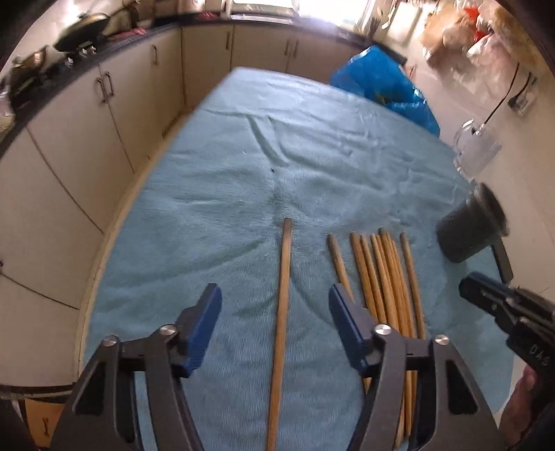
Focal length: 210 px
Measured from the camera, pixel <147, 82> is 777 mm away.
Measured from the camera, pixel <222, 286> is 168 mm away.
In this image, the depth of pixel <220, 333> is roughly 149 mm.
